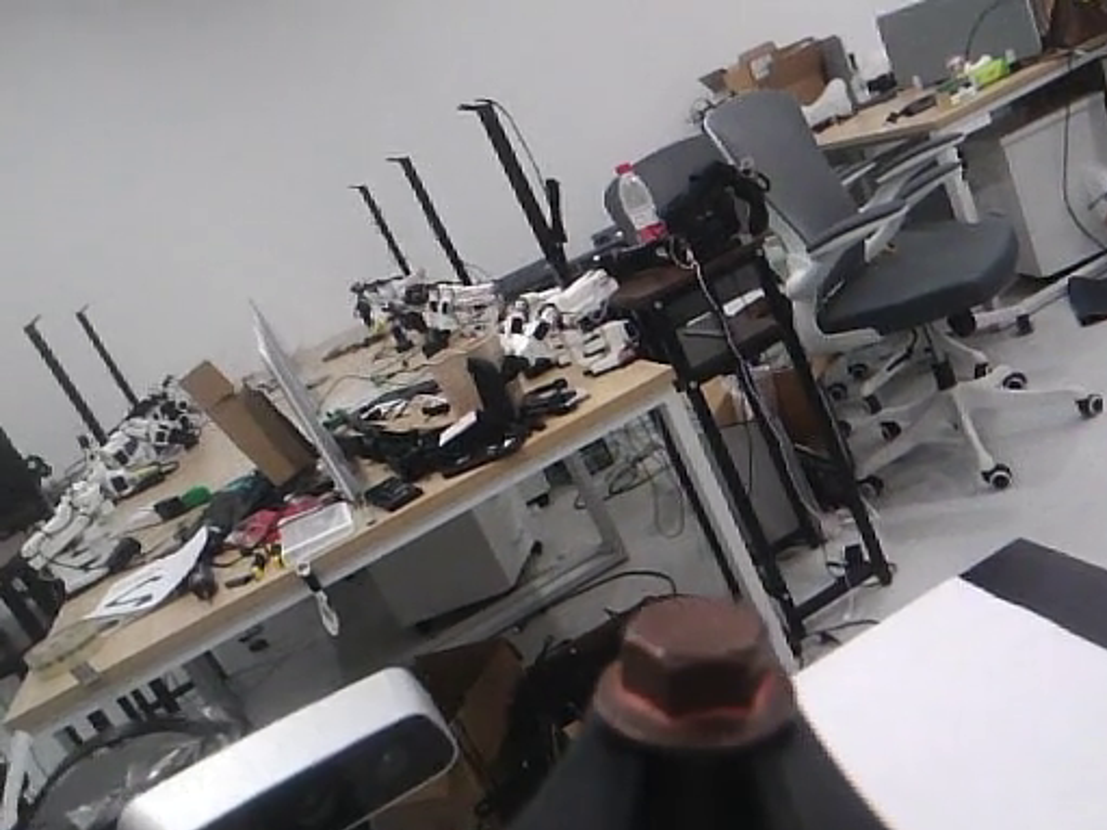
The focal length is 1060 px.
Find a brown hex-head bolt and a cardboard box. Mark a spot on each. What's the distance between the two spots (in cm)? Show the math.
Brown hex-head bolt: pixel (696, 681), depth ~ 9.9 cm
Cardboard box: pixel (243, 412), depth ~ 212.6 cm
Difference in the image plane ~ 91.1 cm
Depth difference = 212.6 - 9.9 = 202.7 cm
Straight-line distance = sqrt(difference in the image plane**2 + depth difference**2) = sqrt(91.1**2 + 202.7**2) = 222.2 cm
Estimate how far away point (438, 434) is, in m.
2.015
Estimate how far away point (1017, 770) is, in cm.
69.3
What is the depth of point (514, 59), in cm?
422.6
